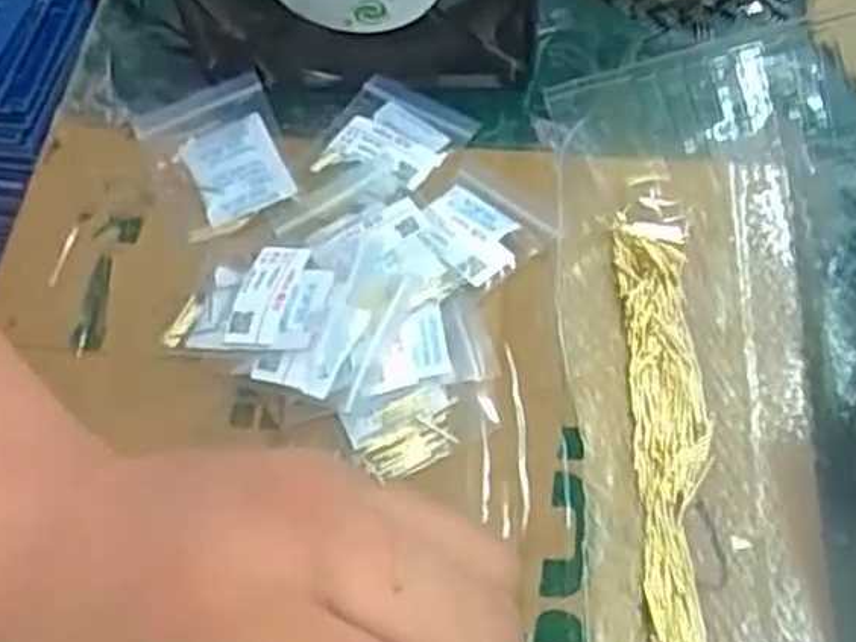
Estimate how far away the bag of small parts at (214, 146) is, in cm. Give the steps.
Opposite edges: (189, 94), (243, 225)
True size ≈ 4.9 cm
Size in pixels = √((243 - 189)² + (225 - 94)²) = 142 px
Focal length ≈ 950 px
Depth = focal length · true size / size in pixels = 950 · 4.9 / 142 = 32.8 cm
